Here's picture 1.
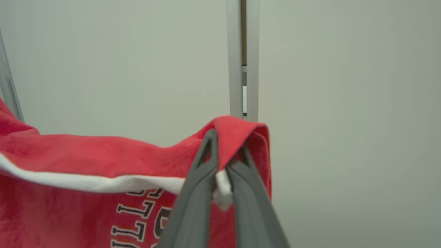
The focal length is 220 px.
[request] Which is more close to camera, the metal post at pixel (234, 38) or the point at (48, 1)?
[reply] the metal post at pixel (234, 38)
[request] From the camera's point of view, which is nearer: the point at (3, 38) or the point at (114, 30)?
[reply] the point at (114, 30)
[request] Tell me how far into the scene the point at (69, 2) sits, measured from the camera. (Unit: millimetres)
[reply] 719 millimeters
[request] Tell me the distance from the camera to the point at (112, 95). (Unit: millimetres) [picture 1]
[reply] 769 millimeters
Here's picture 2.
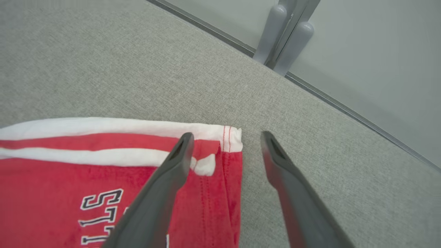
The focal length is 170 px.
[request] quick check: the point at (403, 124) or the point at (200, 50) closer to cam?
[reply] the point at (200, 50)
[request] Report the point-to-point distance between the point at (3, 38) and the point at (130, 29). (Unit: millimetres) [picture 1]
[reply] 676 millimeters
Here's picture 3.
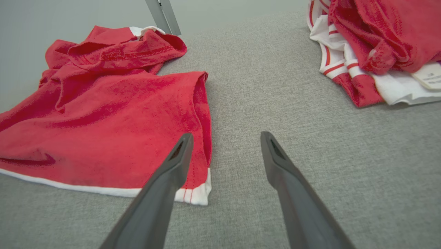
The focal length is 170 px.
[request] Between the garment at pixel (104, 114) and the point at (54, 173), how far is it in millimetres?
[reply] 70 millimeters
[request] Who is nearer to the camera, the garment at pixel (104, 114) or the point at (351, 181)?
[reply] the point at (351, 181)
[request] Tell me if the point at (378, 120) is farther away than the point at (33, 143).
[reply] no
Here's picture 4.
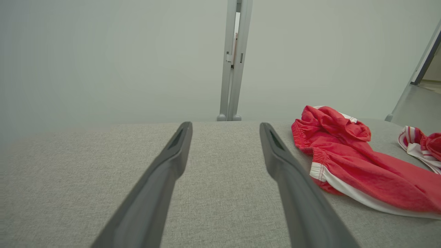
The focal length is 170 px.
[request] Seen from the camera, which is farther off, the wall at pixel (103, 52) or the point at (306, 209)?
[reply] the wall at pixel (103, 52)
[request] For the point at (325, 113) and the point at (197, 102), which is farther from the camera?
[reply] the point at (197, 102)
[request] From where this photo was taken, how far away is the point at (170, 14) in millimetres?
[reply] 546 millimeters
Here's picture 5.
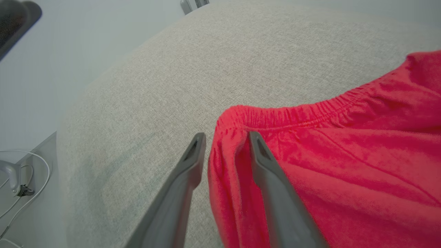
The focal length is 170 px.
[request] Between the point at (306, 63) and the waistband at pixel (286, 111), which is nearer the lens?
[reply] the waistband at pixel (286, 111)
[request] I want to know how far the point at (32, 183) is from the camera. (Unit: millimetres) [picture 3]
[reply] 162 millimeters
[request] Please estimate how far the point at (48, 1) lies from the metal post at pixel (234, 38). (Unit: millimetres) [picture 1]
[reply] 713 millimeters
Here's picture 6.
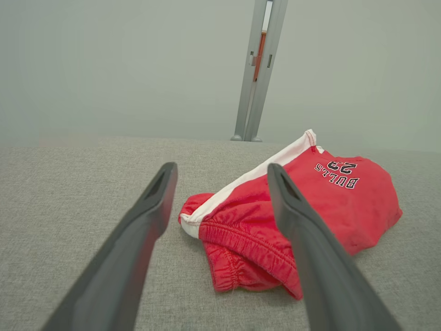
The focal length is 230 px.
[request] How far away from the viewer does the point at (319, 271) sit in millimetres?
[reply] 63 millimeters
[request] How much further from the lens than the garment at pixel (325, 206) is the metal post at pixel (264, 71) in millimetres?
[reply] 409 millimeters
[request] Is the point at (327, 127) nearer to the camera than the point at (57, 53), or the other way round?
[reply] the point at (57, 53)
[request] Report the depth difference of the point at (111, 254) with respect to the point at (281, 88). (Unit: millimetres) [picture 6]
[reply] -624 millimeters
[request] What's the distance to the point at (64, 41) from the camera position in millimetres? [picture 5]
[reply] 600 millimeters
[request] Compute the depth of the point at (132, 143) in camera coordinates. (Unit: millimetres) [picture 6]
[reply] 380 millimeters
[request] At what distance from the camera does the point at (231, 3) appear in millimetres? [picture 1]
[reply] 570 millimeters
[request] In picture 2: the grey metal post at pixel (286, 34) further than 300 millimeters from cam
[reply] yes
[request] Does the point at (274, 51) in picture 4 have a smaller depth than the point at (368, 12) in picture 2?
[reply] no
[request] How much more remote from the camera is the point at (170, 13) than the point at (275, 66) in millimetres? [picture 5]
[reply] 690 millimeters
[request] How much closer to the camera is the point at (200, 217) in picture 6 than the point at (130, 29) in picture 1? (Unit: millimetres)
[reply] 479 millimeters
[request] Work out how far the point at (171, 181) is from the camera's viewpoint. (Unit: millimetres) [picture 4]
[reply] 73 millimeters
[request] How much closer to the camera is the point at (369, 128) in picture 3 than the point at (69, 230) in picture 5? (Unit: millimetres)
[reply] 48 millimeters
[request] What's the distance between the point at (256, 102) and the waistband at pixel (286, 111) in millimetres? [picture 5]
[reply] 37 millimeters
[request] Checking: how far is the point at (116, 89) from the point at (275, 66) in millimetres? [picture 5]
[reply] 256 millimeters
